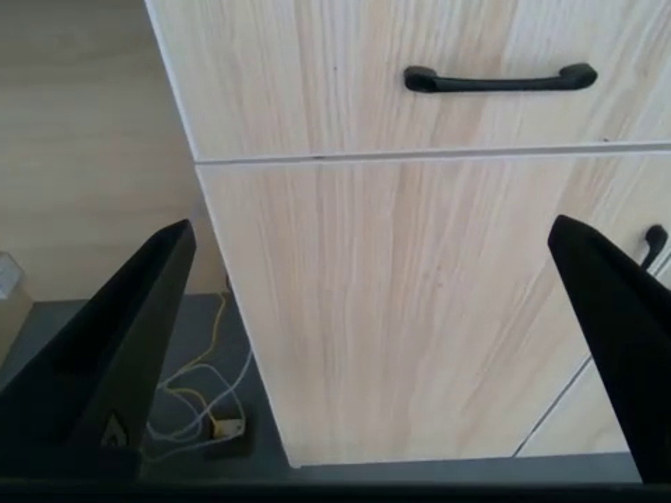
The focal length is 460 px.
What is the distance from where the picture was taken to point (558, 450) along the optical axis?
0.94 m

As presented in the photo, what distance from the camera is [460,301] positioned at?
572mm

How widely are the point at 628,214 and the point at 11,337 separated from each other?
4.532 ft

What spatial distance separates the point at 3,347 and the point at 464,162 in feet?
4.16

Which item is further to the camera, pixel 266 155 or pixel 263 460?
pixel 263 460

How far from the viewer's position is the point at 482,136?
14.91 inches

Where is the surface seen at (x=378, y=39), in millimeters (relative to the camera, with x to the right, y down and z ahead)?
(29, -142, 306)

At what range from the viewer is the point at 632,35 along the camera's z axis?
322 mm

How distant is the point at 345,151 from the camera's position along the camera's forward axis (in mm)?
381

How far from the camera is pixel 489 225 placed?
471 mm

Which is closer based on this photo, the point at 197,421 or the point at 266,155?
the point at 266,155

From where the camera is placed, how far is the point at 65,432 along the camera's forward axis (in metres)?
0.07

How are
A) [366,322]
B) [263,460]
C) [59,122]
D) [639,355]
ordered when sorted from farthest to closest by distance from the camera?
1. [263,460]
2. [59,122]
3. [366,322]
4. [639,355]

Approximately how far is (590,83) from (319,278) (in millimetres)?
319

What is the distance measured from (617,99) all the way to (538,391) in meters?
0.56

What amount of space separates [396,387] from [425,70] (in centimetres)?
55.1

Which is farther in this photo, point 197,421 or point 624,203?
point 197,421

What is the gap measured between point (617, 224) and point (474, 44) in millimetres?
283

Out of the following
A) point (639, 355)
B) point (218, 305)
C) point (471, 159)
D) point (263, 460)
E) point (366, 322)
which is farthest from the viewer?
point (218, 305)

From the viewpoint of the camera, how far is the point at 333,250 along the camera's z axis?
483mm

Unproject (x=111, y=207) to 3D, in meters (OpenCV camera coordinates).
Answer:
(-0.484, -0.095, 0.995)

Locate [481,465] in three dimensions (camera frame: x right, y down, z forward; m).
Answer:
(0.307, 0.450, 0.951)

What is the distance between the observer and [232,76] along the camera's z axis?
0.32 m
